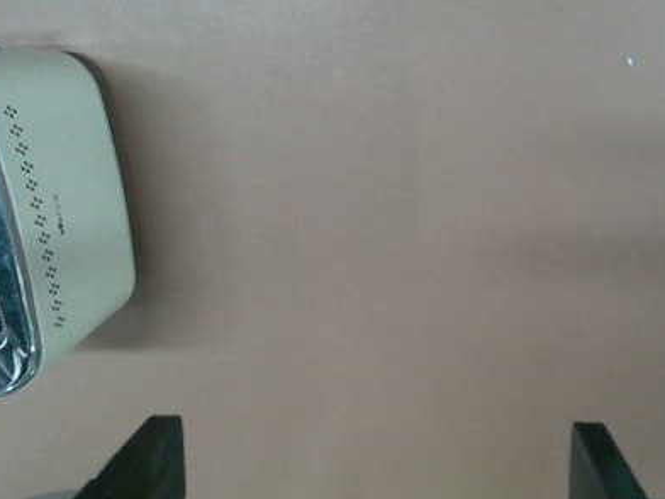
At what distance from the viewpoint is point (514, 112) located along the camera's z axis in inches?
22.26

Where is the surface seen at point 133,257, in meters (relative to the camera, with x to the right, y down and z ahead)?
(-0.185, 0.006, 0.647)

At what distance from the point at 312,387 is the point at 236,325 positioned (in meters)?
0.099

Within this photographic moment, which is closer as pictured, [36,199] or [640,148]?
[36,199]

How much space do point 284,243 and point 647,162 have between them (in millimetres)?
344

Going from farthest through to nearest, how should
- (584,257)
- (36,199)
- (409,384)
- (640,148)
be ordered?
1. (409,384)
2. (584,257)
3. (640,148)
4. (36,199)

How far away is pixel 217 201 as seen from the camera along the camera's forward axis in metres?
0.635

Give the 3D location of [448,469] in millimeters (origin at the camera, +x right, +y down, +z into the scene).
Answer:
(121, 227, 684)

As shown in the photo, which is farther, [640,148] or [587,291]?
[587,291]

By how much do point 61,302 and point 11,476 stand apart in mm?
339

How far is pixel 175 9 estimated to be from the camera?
58.8cm

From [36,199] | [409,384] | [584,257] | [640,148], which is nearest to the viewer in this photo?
[36,199]

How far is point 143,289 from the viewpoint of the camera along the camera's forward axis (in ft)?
2.215

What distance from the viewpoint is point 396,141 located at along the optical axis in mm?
591

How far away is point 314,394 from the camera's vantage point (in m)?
0.682

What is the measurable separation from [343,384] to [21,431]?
348 mm

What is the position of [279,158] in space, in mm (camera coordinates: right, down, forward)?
(-48, -84, 614)

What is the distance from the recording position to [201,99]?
1.996 ft

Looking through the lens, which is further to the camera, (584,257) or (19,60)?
(584,257)

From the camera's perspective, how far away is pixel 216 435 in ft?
2.342

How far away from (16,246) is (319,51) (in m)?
0.284

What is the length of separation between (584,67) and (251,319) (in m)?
0.394

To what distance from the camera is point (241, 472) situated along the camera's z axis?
0.723m
